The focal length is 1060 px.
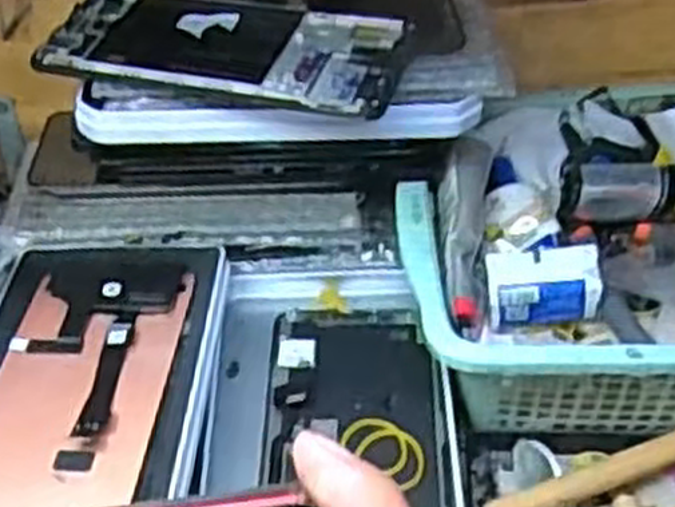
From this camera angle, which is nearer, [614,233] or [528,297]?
[528,297]

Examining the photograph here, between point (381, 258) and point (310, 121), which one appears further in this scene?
point (381, 258)

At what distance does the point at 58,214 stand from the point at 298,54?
14.3cm

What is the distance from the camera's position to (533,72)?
1.781 ft

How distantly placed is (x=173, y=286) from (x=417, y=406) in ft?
0.382

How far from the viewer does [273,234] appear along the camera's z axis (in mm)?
493

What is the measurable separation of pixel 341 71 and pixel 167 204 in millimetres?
117

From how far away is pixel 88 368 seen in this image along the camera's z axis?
1.382 feet

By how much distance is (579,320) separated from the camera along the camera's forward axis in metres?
0.475

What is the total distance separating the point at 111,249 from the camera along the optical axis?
480 mm

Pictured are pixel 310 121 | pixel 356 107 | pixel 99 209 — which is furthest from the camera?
pixel 99 209

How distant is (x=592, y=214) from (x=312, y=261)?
0.130 m

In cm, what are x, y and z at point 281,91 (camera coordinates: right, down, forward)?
(-2.3, -6.4, 42.2)

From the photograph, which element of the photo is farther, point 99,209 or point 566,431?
point 99,209

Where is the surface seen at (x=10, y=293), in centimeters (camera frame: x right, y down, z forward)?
(-14.5, 1.8, 45.8)

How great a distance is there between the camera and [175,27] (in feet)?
1.514

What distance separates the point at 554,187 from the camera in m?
0.518

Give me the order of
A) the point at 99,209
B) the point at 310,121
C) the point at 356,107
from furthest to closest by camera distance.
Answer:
the point at 99,209, the point at 310,121, the point at 356,107

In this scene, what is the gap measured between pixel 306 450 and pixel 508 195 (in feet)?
0.977

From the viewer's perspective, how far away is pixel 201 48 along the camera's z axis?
1.481 feet

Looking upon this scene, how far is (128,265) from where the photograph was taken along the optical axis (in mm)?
470

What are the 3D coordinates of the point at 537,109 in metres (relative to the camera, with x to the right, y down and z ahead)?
(0.099, -0.072, 0.544)

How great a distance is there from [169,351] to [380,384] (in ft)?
0.298
